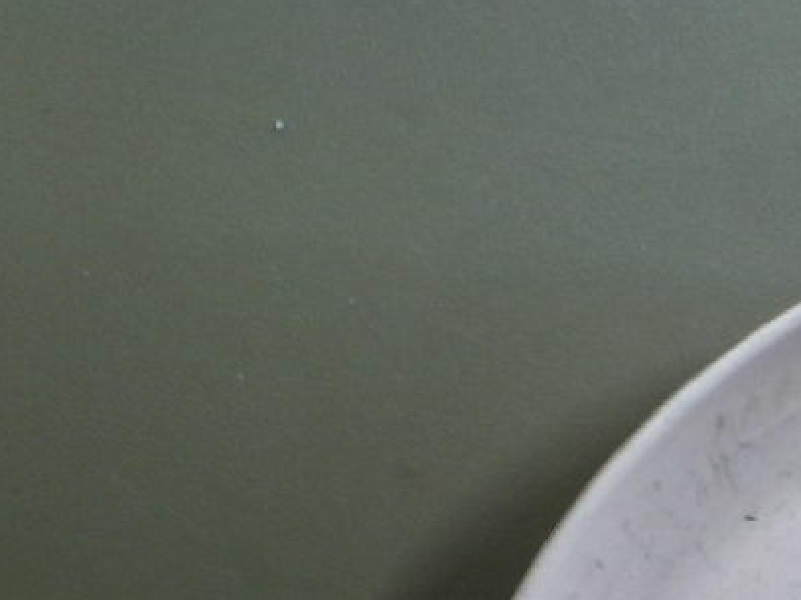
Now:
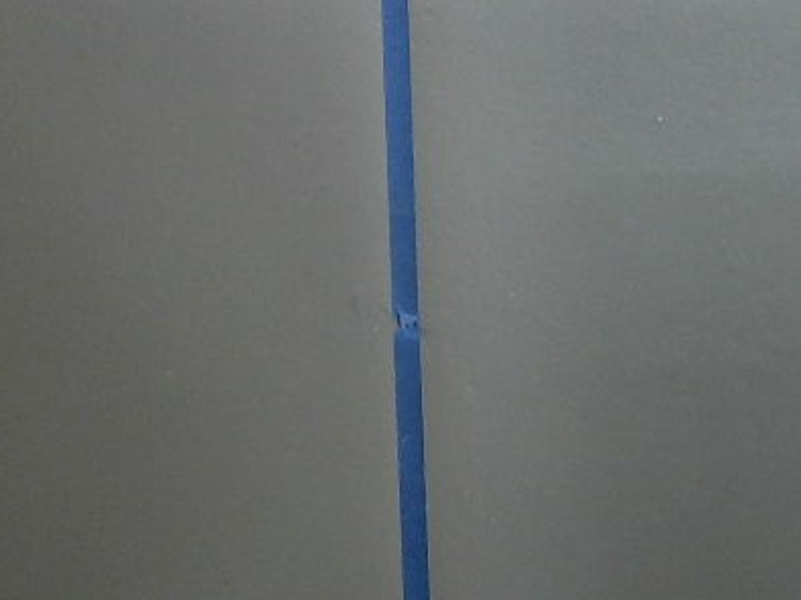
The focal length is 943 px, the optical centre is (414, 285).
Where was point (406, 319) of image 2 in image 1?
out of view
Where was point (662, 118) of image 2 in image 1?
[288, 125]
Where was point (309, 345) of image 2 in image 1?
out of view
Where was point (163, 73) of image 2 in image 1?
out of view
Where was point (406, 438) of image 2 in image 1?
out of view
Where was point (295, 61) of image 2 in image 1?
out of view
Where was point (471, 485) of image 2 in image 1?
out of view
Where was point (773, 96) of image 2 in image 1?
[538, 107]
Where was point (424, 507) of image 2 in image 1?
out of view
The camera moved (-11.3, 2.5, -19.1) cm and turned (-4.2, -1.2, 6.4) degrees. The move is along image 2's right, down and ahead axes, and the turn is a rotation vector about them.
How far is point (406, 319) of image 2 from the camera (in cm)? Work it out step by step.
Same point in image 1: out of view, so can't triangulate
Depth ≈ 34.4 cm
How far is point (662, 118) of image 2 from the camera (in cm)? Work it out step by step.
Same point in image 1: (288, 125)
Lens distortion: small
Without the rotation = (288, 125) rotated by (4.2, 1.2, -6.4) degrees = (285, 68)
Parallax in x = 285 - 662 = -377 px
Pixels from centre = 285 - 414 = -129 px
Depth = (focal length · move right - pixels from centre · move ahead) / parallax = (943 · (-11.3) - (-129) · (-19.1)) / (-377) = (-10655.9 - 2463.9) / (-377) = -13119.8 / (-377) = 34.8 cm
